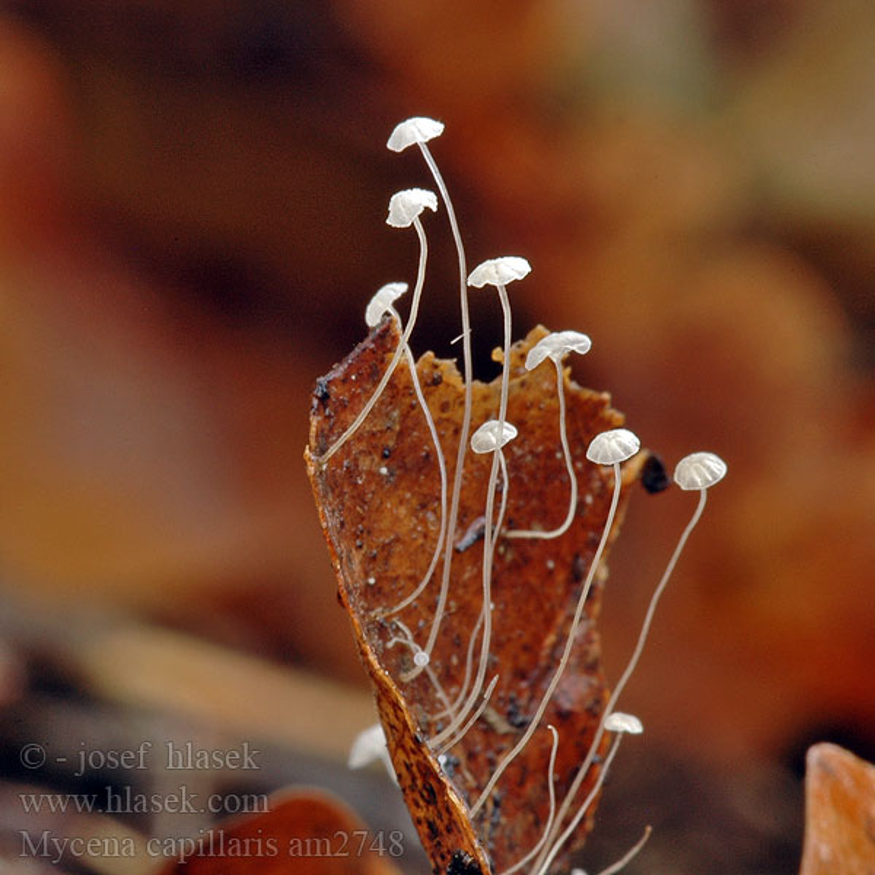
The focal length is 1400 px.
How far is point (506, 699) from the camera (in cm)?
9.4
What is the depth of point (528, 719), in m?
0.09
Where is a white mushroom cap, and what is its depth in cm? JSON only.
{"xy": [557, 347], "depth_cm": 8.4}
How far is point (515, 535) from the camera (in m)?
0.09
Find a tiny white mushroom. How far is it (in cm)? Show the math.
Position in the image: (422, 139)
Endpoints: (417, 673), (435, 121)
Apparent size = √((435 - 417)² + (673 - 121)²) = 552 px
True size ≈ 3.3 cm
Depth = focal length · true size / apparent size = 1400 · 3.3 / 552 = 8.4 cm
